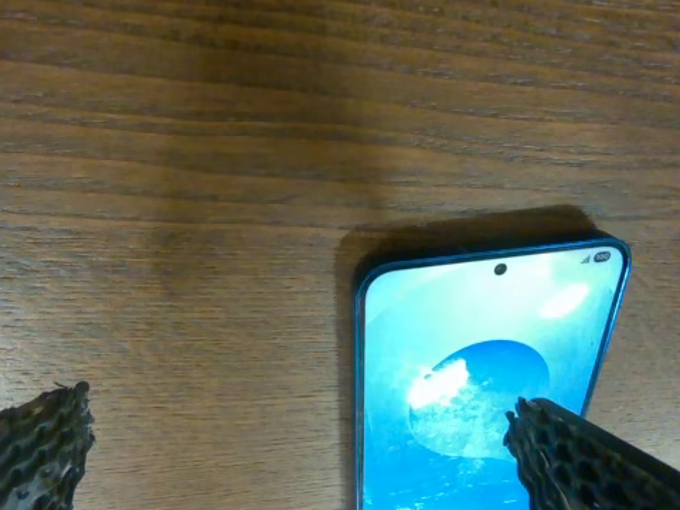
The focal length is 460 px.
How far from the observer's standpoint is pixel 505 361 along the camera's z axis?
0.135 metres

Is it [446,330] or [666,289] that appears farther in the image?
[666,289]

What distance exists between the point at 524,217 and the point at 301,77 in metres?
0.070

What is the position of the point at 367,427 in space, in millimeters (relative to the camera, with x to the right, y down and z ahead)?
(8, 51, 136)

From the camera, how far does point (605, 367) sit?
0.160m

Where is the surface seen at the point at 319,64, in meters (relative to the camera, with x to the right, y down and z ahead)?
(-0.005, -0.041, 0.099)

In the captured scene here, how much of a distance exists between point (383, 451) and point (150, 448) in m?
0.070

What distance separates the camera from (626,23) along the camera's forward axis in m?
0.111

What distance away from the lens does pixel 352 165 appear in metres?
0.110

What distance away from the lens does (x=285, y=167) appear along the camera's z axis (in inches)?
4.19

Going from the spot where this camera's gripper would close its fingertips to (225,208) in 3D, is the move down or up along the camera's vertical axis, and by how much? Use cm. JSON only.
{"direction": "up", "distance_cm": 4.5}

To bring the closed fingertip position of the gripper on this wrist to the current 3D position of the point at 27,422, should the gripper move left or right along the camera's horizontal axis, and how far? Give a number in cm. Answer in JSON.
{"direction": "left", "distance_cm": 4.5}

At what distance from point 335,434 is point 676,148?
127 mm

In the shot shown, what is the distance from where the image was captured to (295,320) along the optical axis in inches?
4.91

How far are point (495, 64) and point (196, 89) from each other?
67mm

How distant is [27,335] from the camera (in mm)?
109

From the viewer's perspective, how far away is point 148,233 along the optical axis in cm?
10.5

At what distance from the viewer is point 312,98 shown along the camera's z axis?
0.332 ft

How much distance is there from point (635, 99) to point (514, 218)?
0.041m

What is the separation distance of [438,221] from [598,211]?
0.155ft

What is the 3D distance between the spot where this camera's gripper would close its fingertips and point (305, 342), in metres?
0.035

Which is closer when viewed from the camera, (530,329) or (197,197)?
(197,197)

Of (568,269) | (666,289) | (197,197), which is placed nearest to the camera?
(197,197)

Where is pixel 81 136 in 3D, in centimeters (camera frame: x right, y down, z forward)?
(-5.5, -2.5, 9.3)

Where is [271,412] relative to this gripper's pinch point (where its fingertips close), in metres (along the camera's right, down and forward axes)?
(-0.013, 0.013, 0.041)

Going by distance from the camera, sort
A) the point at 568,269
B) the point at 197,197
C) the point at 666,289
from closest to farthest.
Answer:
1. the point at 197,197
2. the point at 568,269
3. the point at 666,289
